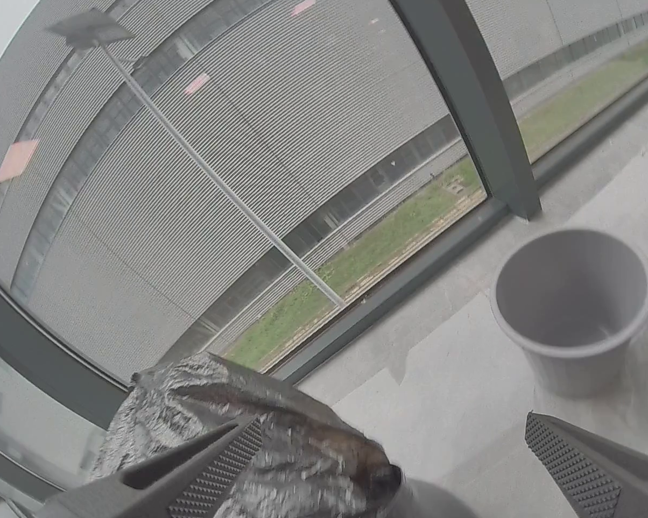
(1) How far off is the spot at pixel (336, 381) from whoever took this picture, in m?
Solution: The camera is 0.774 m from the spot at pixel (336, 381).
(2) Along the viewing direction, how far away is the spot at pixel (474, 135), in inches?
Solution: 25.8 in, roughly.
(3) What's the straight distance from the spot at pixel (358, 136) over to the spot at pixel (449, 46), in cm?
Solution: I get 30.6 cm.
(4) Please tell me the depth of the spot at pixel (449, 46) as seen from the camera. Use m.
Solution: I'd estimate 0.500 m.
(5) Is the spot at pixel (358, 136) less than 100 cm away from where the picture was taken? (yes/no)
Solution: Yes.
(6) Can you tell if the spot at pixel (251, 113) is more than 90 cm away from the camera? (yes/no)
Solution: No.
